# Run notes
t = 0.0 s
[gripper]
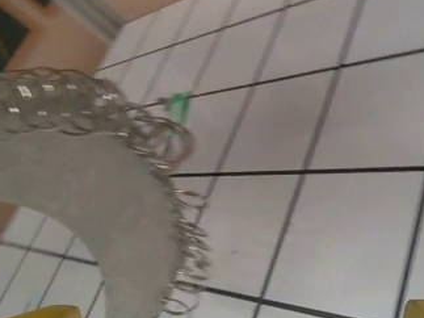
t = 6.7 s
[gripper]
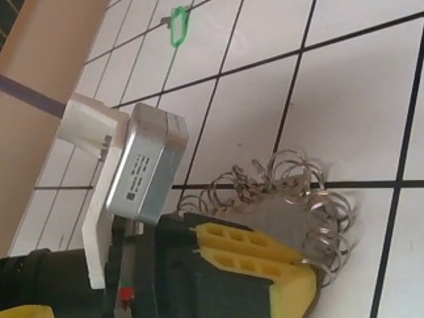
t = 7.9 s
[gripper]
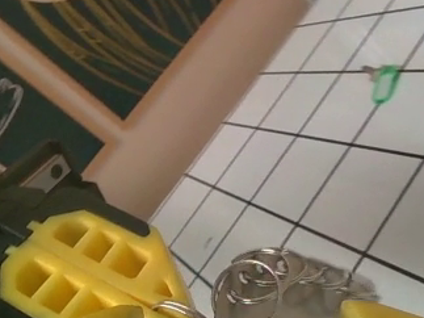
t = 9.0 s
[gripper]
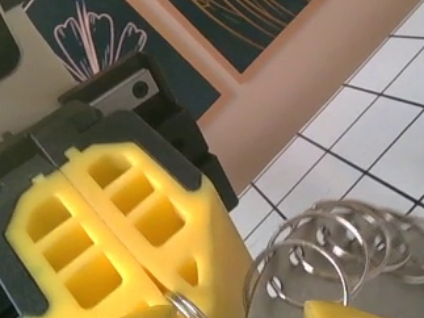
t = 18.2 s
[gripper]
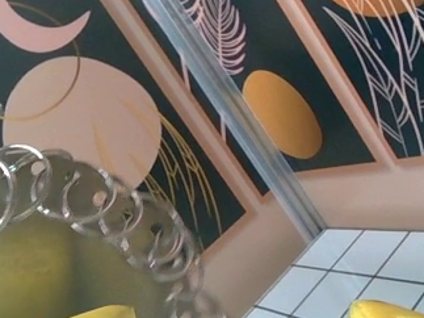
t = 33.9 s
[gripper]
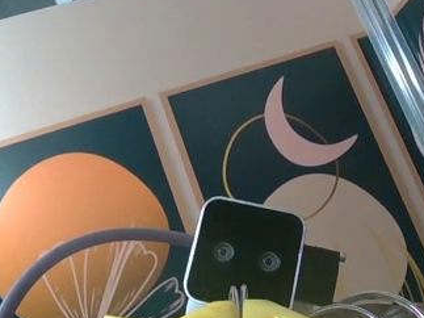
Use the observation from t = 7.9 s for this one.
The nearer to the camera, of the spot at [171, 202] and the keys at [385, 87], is the keys at [385, 87].
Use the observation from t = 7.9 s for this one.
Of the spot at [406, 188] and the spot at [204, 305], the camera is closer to the spot at [406, 188].
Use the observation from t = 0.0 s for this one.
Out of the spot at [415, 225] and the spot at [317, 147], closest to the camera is the spot at [415, 225].
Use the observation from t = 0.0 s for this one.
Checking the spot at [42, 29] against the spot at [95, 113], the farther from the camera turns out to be the spot at [42, 29].
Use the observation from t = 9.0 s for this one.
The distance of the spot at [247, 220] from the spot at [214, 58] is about 246 mm.
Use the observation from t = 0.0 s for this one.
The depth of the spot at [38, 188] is 180 mm.
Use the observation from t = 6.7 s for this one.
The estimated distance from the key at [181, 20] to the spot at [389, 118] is 322 mm.
